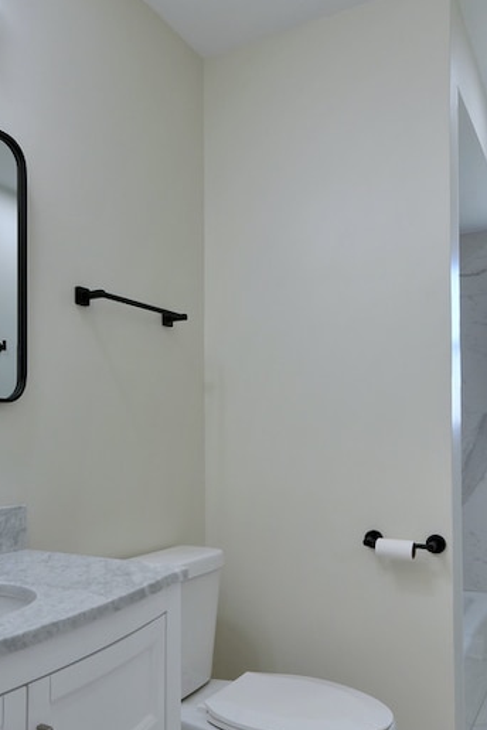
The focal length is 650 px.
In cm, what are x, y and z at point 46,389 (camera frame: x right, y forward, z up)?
(-50, 162, -7)

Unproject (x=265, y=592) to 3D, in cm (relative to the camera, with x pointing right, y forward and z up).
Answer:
(7, 215, -77)

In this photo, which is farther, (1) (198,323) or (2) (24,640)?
(1) (198,323)

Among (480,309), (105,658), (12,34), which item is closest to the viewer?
(105,658)

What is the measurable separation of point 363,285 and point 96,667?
1.47 m

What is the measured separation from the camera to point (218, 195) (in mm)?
2387

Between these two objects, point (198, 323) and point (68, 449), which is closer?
point (68, 449)

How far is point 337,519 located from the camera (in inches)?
80.8

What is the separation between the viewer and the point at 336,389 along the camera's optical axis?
2.10 meters

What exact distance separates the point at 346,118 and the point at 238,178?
0.41 m

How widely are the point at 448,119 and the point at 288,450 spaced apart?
1101mm

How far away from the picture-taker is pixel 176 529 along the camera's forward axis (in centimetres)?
209

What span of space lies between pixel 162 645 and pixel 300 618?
1025 millimetres

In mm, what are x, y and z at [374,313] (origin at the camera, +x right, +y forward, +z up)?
(402, 2065, 152)

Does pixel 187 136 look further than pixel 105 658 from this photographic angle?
Yes

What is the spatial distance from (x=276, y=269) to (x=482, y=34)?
1.05 meters

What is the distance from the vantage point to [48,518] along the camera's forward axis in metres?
1.58

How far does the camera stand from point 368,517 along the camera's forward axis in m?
2.00

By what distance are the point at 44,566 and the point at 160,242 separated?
1175 mm

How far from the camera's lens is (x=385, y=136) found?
2101 millimetres

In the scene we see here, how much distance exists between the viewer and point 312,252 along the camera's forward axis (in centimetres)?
219

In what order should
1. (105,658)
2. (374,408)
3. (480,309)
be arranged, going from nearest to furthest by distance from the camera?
(105,658), (374,408), (480,309)

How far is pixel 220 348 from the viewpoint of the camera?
2.32 metres
